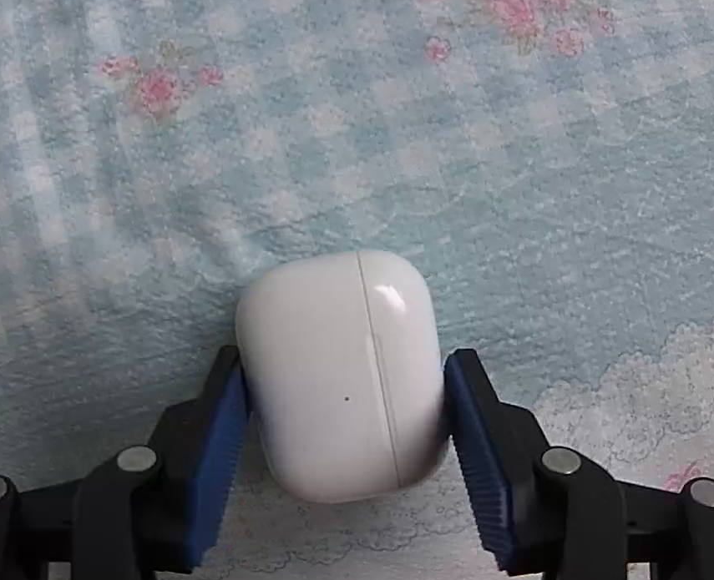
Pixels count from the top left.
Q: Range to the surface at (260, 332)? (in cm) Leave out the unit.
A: 12
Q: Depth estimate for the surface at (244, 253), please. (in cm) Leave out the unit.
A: 15
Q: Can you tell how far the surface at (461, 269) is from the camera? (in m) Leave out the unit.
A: 0.15
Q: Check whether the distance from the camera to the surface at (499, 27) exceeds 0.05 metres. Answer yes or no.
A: Yes.
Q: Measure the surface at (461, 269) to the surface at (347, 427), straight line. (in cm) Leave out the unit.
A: 6
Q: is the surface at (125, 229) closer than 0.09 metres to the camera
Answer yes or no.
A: No.
